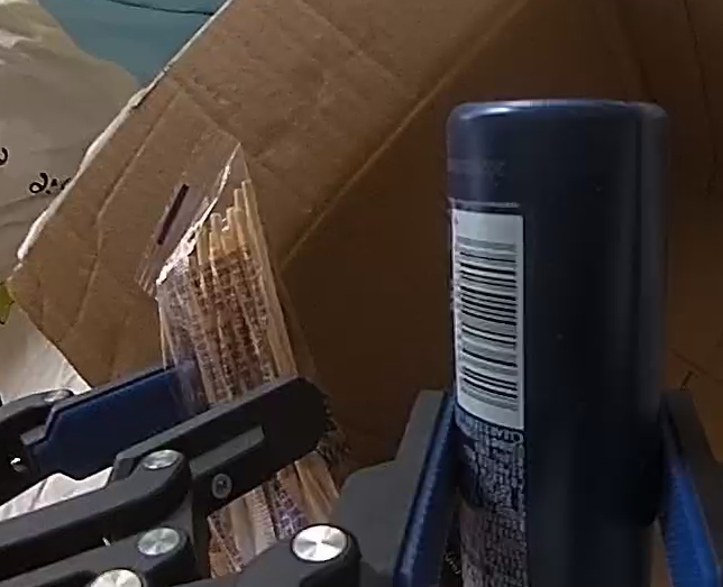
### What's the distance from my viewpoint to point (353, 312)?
approx. 253 mm

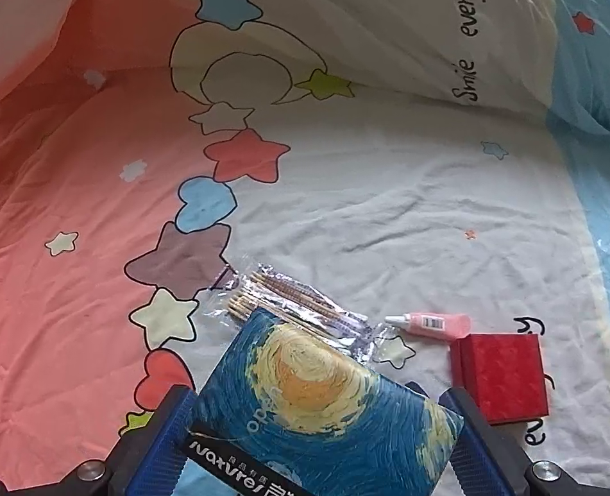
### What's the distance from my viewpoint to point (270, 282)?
approx. 313 mm

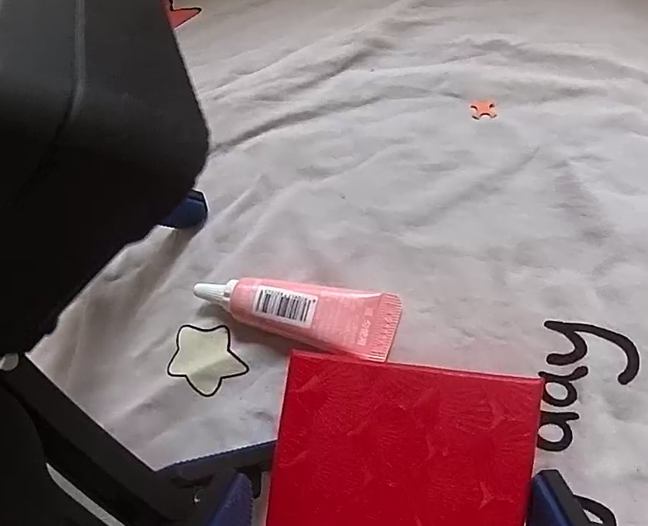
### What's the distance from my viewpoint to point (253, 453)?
approx. 132 mm

